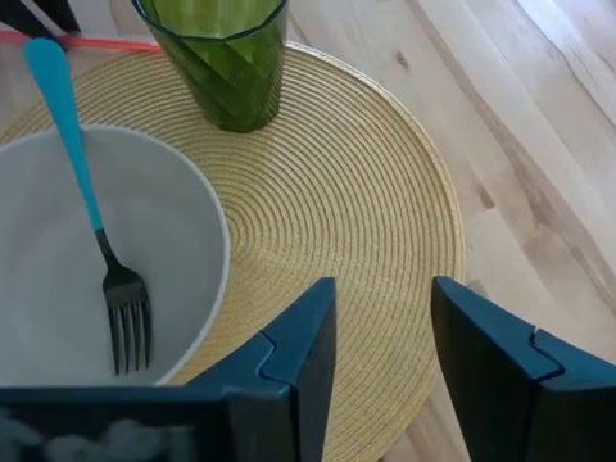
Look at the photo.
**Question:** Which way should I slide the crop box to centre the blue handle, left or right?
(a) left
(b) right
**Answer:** a

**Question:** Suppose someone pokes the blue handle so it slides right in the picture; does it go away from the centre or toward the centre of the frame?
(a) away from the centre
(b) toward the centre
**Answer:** b

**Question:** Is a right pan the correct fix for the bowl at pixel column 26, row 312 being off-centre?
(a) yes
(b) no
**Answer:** b

